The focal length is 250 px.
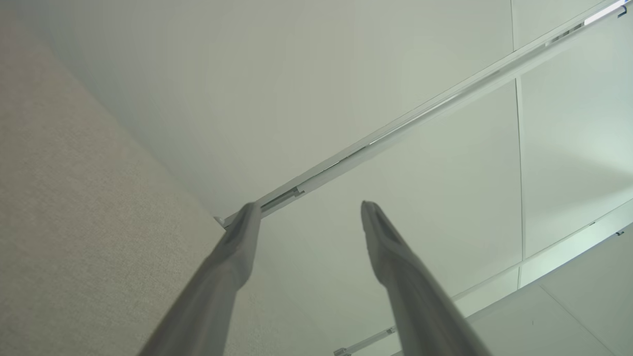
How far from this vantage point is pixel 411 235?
995mm

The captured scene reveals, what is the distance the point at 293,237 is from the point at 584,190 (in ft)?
4.19

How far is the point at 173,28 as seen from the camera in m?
0.55

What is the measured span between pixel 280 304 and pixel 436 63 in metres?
0.74

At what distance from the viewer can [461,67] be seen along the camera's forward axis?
73.7 centimetres

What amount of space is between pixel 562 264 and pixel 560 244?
0.21 m

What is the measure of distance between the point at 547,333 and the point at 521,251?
412mm

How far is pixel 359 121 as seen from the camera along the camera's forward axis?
748mm

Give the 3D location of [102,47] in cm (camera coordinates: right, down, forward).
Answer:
(-45.3, -27.7, 52.7)

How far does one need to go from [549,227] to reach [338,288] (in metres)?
1.02

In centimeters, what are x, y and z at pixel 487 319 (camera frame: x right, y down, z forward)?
(89.9, 74.2, 127.4)

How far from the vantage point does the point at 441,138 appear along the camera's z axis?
829 millimetres

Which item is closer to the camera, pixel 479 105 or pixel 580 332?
pixel 479 105

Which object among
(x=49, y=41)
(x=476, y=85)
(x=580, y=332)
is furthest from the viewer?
(x=580, y=332)

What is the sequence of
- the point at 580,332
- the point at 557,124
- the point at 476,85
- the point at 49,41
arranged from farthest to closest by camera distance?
the point at 580,332 → the point at 557,124 → the point at 476,85 → the point at 49,41

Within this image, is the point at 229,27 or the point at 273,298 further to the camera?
the point at 229,27

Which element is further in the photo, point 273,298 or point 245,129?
point 245,129

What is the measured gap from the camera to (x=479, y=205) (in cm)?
99.6

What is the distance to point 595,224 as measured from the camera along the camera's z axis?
1211 millimetres

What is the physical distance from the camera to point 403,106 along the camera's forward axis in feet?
2.48

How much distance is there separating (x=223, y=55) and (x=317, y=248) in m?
0.69

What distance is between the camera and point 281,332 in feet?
1.46

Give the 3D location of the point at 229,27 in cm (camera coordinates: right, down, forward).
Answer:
(-19.3, -33.5, 57.0)
